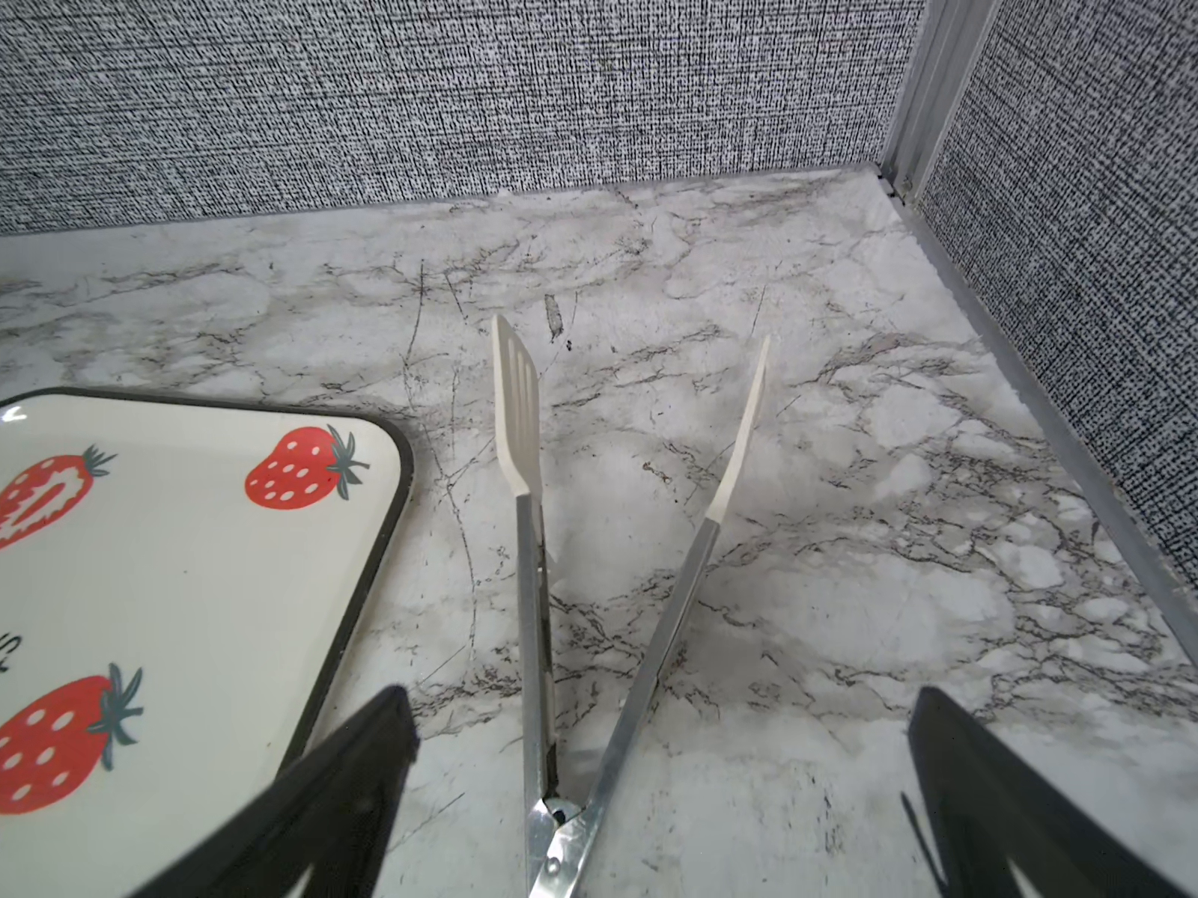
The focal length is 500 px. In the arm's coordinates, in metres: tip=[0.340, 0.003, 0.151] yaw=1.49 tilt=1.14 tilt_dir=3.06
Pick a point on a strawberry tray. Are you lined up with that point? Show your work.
Strawberry tray: pixel (162, 559)
Where the gripper would land, going straight down: (682, 800)
Gap right in the image ≈ -0.263 m
Gap up in the image ≈ 0.092 m
Image right, in the arm's axes = (cos(yaw), sin(yaw)) = (cos(1.49), sin(1.49)) = (0.081, 0.997)
Image up, in the arm's axes = (-sin(yaw), cos(yaw)) = (-0.997, 0.081)
Move = gap right × image right + gap up × image up = -0.263 × (0.081, 0.997) + 0.092 × (-0.997, 0.081) = (-0.113, -0.255) m
New position = tip + move = (0.340, 0.003) + (-0.113, -0.255) = (0.227, -0.252) m
Distance to move = √((-0.113)² + (-0.255)²) = 0.279 m
Lined up (within 0.02 m)? 0.279 ≥ 0.02, so no
